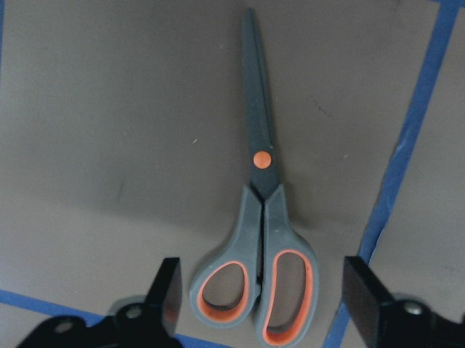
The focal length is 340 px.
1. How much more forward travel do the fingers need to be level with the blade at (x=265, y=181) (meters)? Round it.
0.04 meters.
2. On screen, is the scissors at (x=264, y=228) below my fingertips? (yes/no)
No.
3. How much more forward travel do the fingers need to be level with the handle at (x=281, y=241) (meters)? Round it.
0.04 meters.
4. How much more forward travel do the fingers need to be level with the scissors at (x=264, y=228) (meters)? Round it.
0.05 meters.
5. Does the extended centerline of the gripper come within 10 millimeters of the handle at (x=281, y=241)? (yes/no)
No.
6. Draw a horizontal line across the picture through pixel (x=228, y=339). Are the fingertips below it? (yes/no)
No.
